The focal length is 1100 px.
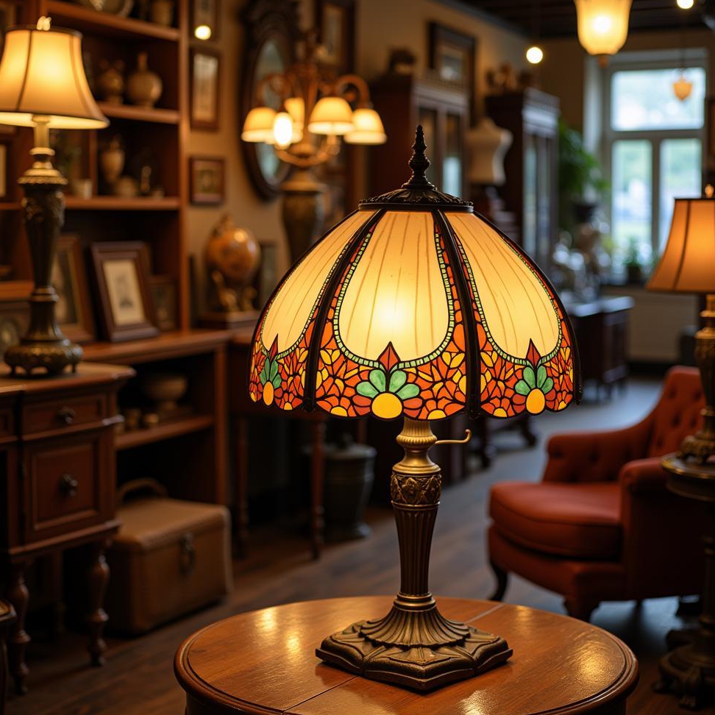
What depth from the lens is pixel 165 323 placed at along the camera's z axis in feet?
14.5

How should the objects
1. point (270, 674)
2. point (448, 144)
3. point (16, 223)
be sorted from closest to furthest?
point (270, 674) < point (16, 223) < point (448, 144)

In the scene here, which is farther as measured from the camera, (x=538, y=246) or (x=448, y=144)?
(x=538, y=246)

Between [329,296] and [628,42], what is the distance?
29.3ft

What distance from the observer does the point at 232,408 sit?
14.8 feet

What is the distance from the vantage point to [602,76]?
10068mm

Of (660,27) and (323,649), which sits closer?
(323,649)

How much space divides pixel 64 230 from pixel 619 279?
6.96 meters

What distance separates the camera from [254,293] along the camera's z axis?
4.88 meters

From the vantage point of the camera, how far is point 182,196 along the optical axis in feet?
14.3

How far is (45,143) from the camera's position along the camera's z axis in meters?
3.17

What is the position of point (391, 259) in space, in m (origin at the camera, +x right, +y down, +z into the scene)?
(0.05, -0.14, 1.51)

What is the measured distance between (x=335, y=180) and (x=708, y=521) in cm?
304

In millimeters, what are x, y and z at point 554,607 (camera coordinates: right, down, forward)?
(717, 910, 3994)

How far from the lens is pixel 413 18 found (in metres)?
6.77

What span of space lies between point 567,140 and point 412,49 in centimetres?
277

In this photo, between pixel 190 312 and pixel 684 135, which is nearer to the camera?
pixel 190 312

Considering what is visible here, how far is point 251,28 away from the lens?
503 cm

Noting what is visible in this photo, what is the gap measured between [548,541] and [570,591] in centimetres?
18

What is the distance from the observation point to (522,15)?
8396 millimetres

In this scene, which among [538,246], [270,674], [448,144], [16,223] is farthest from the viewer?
[538,246]

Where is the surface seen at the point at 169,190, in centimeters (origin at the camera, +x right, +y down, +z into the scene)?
(-75, -67, 437)

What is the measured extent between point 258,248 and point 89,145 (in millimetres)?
1031
